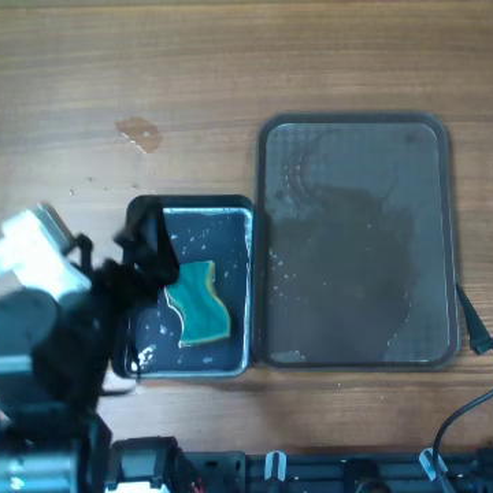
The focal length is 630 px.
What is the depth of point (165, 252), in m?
0.594
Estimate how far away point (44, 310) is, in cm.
45.2
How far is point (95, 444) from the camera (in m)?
0.474
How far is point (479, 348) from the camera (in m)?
0.681
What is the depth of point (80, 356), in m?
0.487
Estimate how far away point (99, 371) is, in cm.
52.3
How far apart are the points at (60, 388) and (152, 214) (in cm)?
19.4
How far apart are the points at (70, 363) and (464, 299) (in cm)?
42.6
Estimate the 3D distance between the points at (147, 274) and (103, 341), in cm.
7.3
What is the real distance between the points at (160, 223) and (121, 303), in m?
0.088
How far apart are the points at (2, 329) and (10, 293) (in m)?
0.031
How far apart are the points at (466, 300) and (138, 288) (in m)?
0.361
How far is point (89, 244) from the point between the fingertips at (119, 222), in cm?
4.9
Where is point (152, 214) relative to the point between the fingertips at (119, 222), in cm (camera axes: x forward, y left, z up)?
-3.4, -4.4, 0.7
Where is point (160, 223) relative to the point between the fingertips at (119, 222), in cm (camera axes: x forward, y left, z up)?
-2.9, -5.0, -0.2
